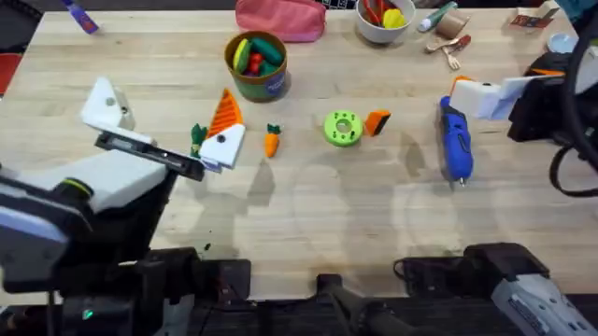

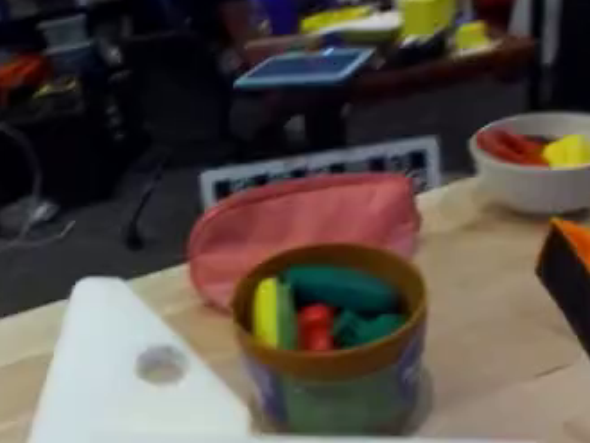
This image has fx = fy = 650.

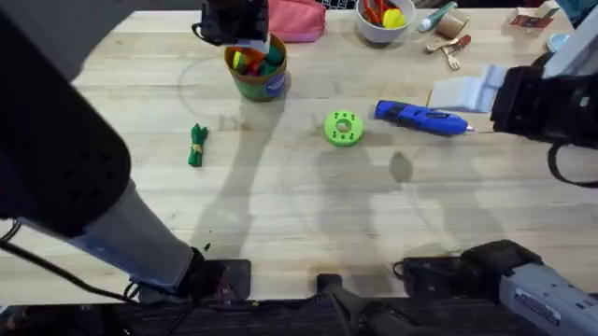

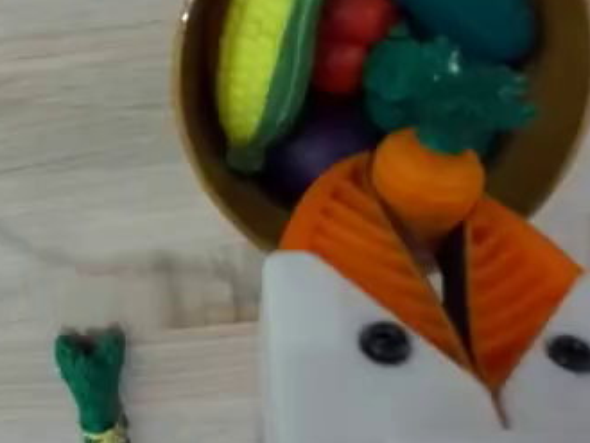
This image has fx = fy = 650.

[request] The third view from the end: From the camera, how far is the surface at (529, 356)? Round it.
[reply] 53 cm
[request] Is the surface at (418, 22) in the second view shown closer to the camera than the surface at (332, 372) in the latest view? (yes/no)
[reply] no
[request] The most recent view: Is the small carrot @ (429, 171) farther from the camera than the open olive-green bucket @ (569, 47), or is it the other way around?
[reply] the open olive-green bucket
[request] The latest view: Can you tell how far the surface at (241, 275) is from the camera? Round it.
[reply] 32 cm
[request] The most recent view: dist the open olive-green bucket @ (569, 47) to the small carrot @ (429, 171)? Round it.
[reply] 9 cm
